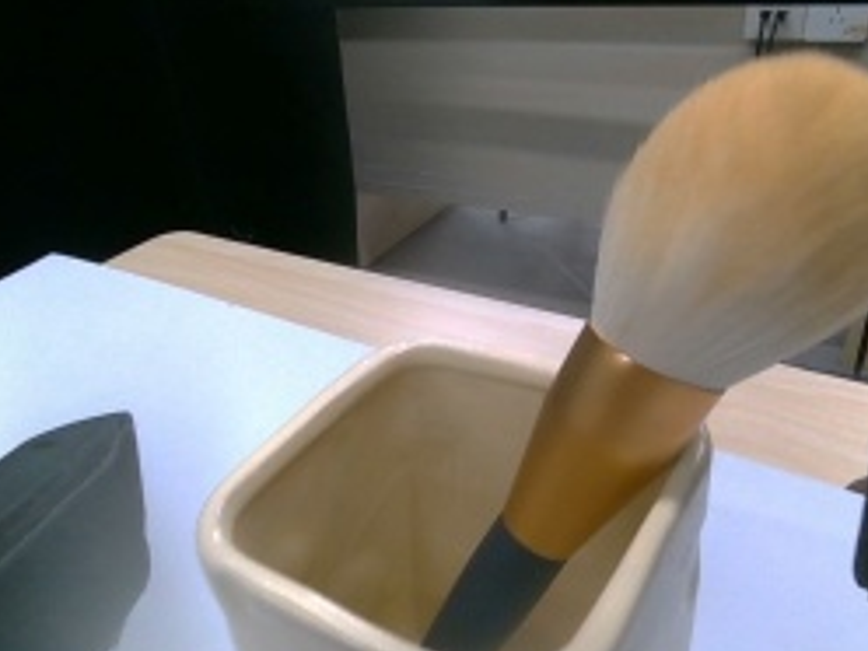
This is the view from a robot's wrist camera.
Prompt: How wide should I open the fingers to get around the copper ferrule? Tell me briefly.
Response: The copper ferrule measures 0.023 m across.

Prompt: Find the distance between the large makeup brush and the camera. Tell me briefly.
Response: In camera coordinates, the large makeup brush has a depth of 0.109 m.

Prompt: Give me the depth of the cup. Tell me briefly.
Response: From the lens, the cup is about 0.186 m away.

